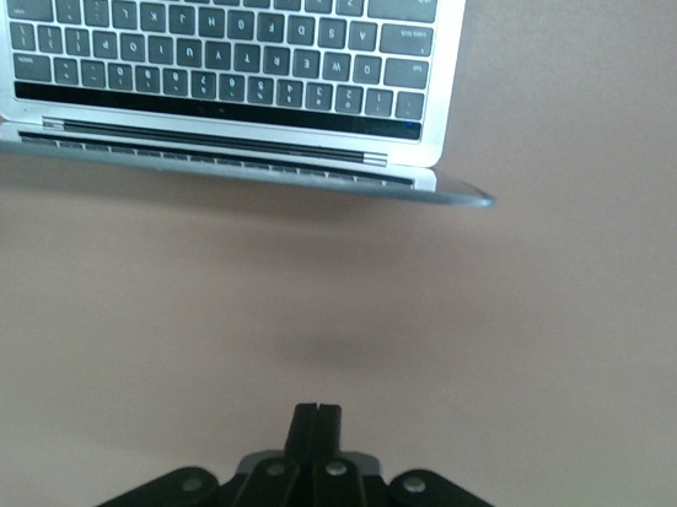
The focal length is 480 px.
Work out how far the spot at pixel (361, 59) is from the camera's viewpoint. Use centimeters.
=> Approx. 28.9 centimeters.
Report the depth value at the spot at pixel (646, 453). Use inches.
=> Approx. 13.4 inches.
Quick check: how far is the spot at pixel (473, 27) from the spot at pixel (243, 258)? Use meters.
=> Approx. 0.212 meters.
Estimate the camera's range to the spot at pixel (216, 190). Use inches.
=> Approx. 13.0 inches.
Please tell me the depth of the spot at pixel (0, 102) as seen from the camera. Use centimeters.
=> Approx. 33.0 centimeters.
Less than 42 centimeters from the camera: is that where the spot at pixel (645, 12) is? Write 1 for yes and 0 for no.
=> 1
